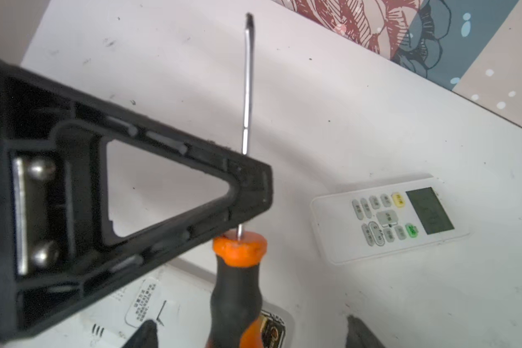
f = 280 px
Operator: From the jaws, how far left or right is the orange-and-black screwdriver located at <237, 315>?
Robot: left 0.2 inches
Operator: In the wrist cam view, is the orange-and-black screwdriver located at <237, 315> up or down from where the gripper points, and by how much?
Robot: up 0.2 inches
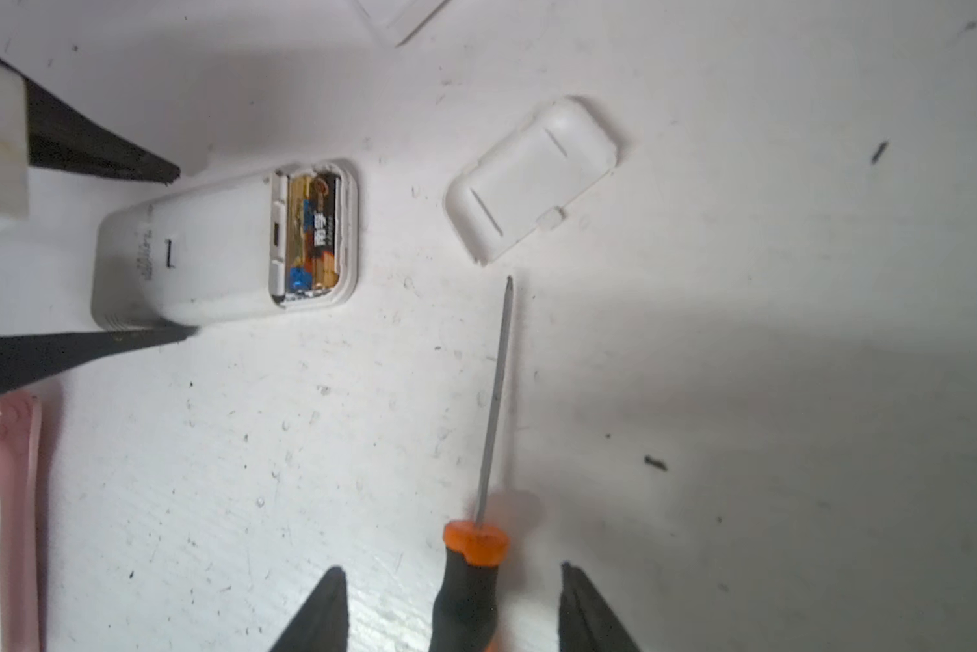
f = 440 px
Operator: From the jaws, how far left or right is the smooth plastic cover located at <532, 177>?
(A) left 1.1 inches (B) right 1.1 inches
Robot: B
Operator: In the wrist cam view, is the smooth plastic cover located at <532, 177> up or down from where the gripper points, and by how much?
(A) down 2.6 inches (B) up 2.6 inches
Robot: B
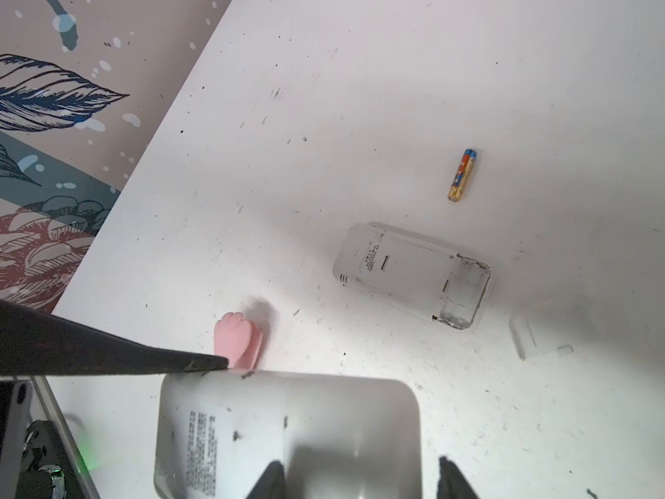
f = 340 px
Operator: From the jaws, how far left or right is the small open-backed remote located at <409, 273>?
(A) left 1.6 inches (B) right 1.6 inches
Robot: B
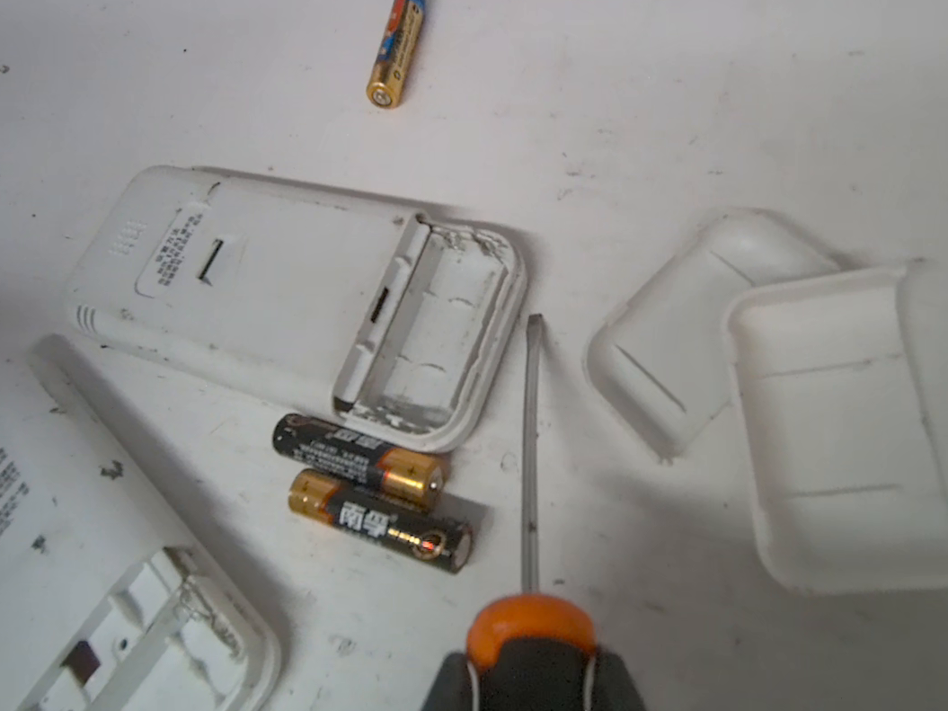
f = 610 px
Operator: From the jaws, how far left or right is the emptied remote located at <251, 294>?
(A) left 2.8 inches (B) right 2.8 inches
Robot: A
